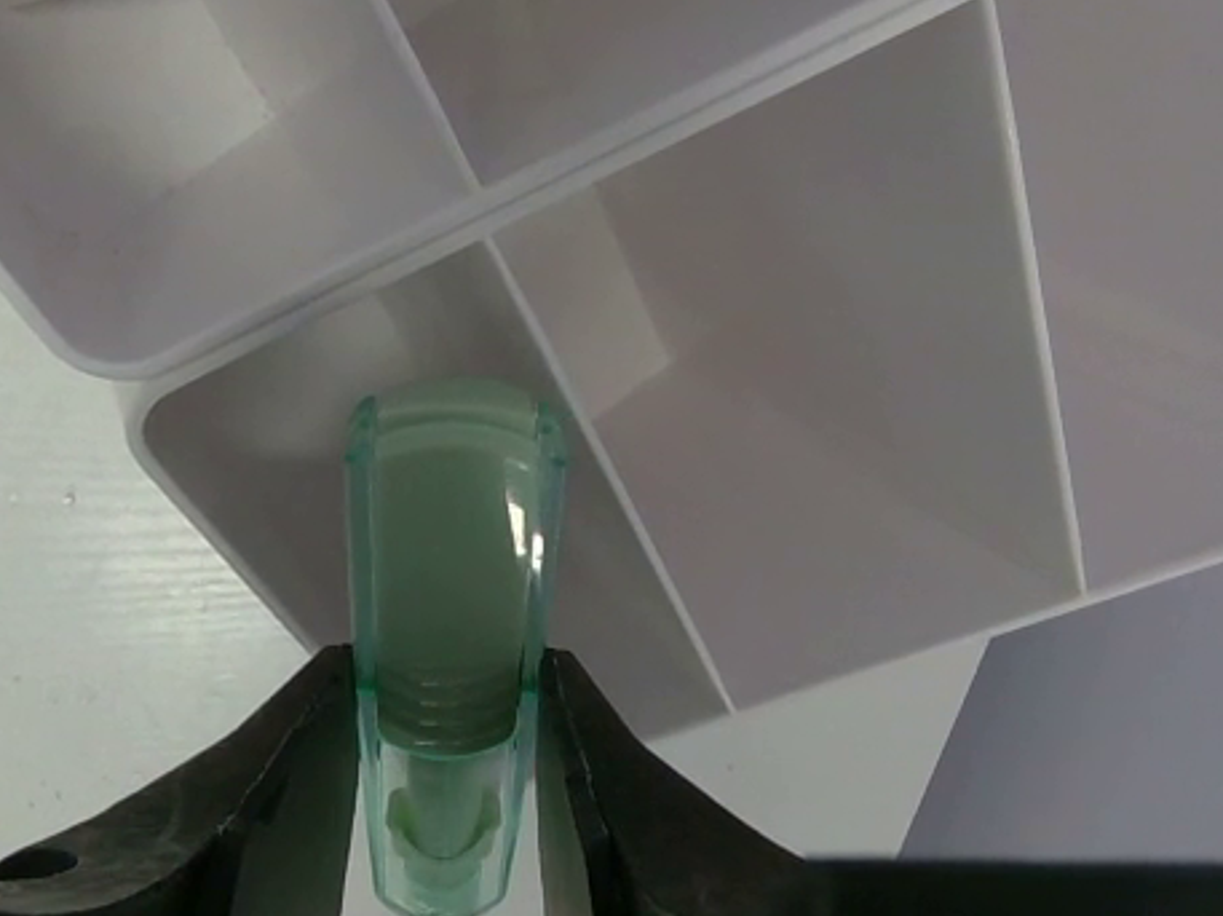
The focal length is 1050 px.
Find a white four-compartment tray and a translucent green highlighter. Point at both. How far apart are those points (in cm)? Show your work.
White four-compartment tray: at (895, 223), depth ≈ 13.5 cm
Translucent green highlighter: at (453, 459), depth ≈ 12.9 cm
Offset across the image ≈ 6.5 cm
Depth offset = 13.5 - 12.9 = 0.6 cm
Total distance = sqrt(offset across the image^2 + depth offset^2) = sqrt(6.5^2 + 0.6^2) = 6.5 cm
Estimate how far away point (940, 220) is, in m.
0.13
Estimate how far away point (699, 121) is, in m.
0.11
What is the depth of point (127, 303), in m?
0.14
